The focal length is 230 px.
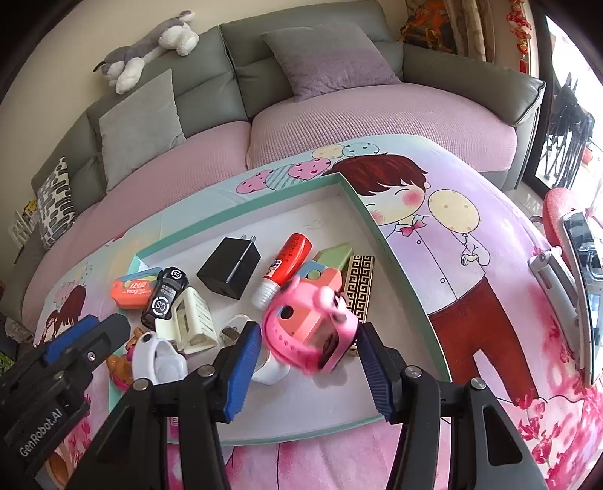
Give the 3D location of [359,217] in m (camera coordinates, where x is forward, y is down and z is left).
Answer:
(0.220, -0.048, -0.053)

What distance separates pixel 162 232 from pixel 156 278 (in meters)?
0.140

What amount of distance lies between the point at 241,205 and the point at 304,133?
283 millimetres

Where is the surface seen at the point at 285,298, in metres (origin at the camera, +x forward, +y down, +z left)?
(0.130, 0.018, 0.012)

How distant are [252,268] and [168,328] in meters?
0.099

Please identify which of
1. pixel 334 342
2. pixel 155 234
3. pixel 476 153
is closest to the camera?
pixel 334 342

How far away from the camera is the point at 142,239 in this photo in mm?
322

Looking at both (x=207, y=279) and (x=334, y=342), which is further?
(x=207, y=279)

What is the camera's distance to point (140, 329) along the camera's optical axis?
0.166 meters

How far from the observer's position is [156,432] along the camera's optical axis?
0.049m

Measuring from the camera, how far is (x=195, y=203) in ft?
1.113

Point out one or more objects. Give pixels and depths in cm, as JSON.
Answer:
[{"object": "tray", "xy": [391, 266], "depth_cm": 17.5}, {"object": "gold-patterned bar", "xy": [360, 286], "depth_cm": 17.0}]

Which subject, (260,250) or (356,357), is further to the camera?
(260,250)

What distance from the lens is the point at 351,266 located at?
18.4cm

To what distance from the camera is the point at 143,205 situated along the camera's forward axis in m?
0.431

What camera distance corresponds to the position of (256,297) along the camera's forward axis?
18.8 centimetres

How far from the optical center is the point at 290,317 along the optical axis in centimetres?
12.4

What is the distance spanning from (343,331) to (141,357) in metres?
0.136
